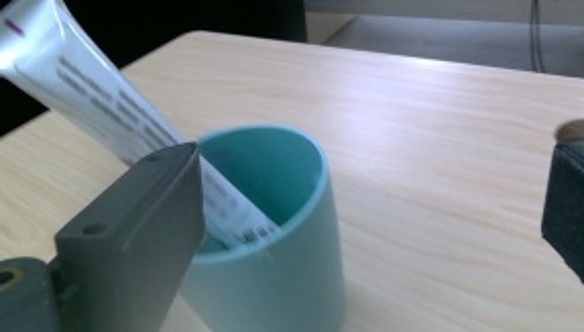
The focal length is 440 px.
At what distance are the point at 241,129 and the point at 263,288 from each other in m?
0.087

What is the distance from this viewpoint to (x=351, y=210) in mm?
304

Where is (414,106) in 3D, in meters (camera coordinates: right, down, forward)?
(0.108, -0.052, 0.381)

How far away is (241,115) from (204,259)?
28.6 centimetres

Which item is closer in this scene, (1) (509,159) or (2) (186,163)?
(2) (186,163)

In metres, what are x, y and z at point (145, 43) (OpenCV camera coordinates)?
(-0.307, -0.259, 0.947)

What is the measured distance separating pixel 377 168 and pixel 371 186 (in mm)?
20

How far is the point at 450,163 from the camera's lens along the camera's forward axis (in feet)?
1.034

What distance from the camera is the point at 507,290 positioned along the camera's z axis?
231 millimetres

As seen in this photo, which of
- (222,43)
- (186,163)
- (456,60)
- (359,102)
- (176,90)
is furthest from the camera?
(456,60)

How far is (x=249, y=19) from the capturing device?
3.606ft

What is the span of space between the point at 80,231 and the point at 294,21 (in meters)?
1.228

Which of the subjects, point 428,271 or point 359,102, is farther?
point 359,102

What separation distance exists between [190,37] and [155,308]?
60.7 cm

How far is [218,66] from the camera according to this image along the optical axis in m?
0.541

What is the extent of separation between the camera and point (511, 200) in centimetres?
27.5

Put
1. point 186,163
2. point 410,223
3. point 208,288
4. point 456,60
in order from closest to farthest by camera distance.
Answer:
1. point 186,163
2. point 208,288
3. point 410,223
4. point 456,60

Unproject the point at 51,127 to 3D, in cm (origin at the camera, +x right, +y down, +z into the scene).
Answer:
(-26.5, -4.4, 51.2)

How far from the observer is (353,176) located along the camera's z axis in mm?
331

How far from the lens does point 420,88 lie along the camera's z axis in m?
0.399

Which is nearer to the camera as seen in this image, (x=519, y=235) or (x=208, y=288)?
(x=208, y=288)

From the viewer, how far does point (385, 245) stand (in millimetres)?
274

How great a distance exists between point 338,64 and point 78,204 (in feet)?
0.928
